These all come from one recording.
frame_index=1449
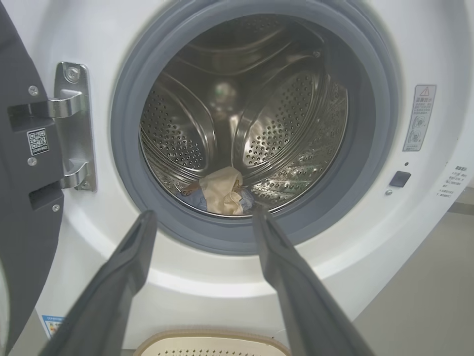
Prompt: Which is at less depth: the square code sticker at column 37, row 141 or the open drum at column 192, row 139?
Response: The square code sticker.

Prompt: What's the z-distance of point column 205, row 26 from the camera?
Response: 21.0 centimetres.

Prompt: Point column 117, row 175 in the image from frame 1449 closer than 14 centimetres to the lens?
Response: No.

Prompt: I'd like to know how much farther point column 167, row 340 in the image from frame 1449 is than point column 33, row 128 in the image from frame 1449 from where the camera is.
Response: 21.1 centimetres.

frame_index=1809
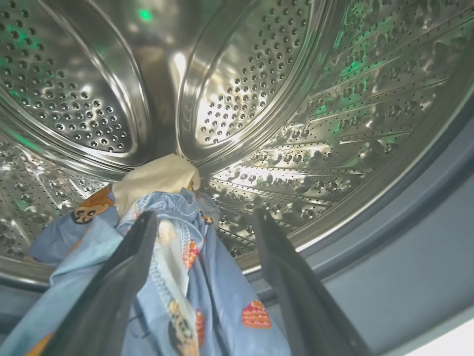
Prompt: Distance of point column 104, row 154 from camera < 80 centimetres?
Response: Yes.

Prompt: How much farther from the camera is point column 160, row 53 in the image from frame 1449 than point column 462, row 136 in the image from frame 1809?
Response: 5.5 centimetres.

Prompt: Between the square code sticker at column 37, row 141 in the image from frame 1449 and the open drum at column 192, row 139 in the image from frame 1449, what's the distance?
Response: 46.9 centimetres.

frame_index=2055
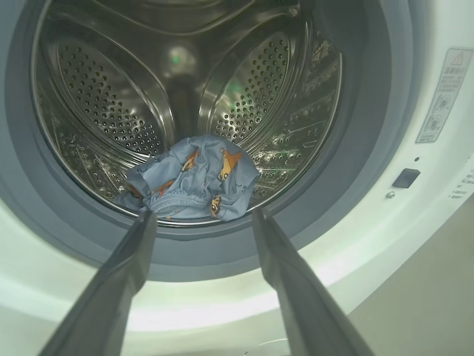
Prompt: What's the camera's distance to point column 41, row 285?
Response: 21.2 centimetres.

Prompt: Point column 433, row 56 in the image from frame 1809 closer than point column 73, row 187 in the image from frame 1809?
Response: Yes.

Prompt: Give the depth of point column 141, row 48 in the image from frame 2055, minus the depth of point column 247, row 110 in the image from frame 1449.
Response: -21.2 centimetres.

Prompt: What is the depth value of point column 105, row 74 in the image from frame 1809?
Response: 31.0 centimetres.

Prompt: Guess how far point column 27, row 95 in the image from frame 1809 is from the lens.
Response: 30.3 centimetres.

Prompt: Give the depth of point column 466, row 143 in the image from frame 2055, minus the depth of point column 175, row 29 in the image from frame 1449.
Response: 3.1 centimetres.

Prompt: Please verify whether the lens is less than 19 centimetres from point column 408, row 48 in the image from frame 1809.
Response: No.

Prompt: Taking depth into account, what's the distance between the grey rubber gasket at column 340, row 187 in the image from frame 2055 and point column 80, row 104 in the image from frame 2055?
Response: 50.9 centimetres.

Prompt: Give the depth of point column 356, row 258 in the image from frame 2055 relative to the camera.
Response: 31.0 centimetres.

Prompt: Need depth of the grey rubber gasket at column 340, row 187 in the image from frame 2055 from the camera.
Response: 26.2 centimetres.

